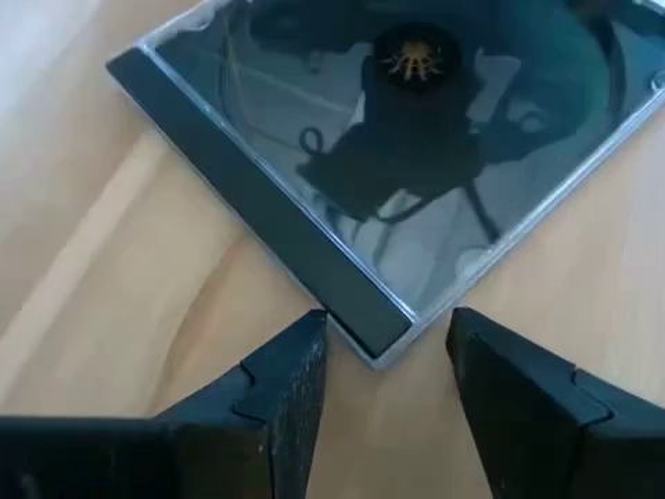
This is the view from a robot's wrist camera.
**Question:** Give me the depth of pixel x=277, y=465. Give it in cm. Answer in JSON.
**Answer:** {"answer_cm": 6.7}

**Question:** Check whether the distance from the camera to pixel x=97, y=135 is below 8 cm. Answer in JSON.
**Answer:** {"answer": false}

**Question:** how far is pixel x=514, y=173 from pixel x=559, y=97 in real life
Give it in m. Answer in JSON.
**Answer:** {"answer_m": 0.031}

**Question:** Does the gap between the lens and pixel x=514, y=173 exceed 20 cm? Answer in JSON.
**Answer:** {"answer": false}

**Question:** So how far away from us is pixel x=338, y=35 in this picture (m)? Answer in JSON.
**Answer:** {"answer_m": 0.144}

